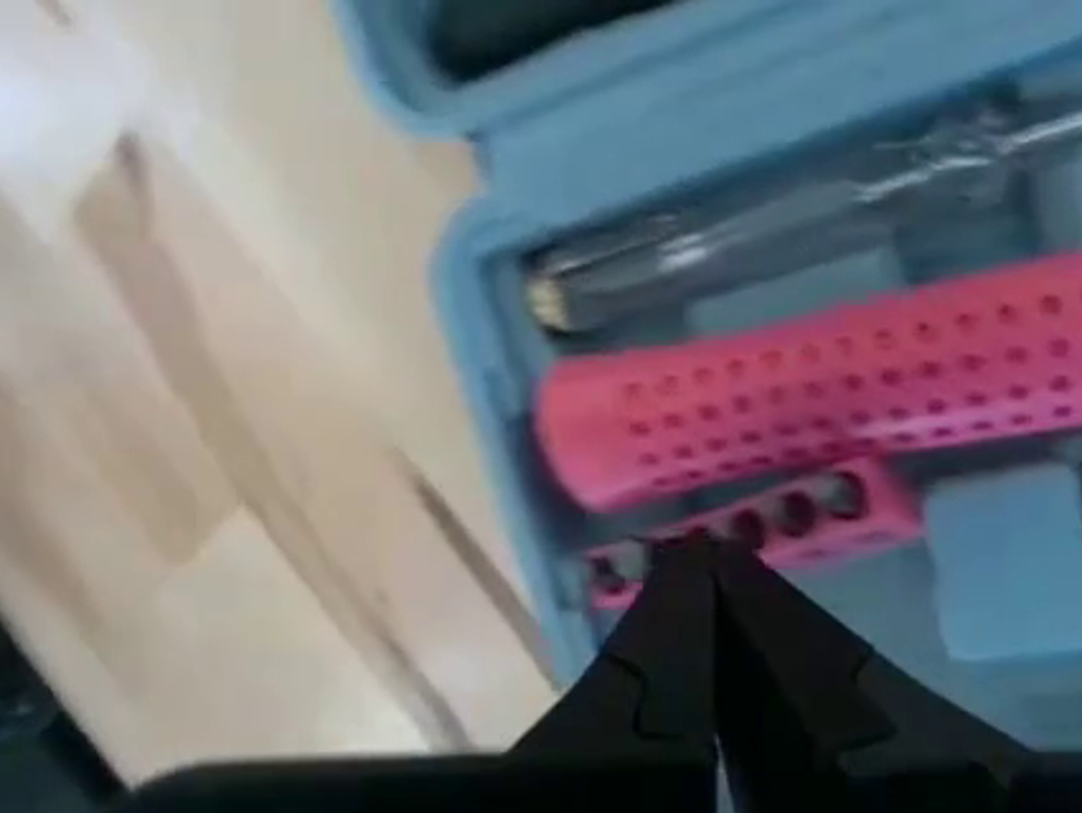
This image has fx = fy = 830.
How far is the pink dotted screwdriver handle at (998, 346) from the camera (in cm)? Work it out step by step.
Real size ≈ 2.0 cm
Endpoints: (984, 272), (1016, 434)
Apparent size = √((1016 - 984)² + (434 - 272)²) = 165 px
Distance = focal length × real size / apparent size = 830 × 2.0 / 165 = 10.1 cm
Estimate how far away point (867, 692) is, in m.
0.07
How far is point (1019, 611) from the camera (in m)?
0.11
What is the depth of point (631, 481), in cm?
11.3
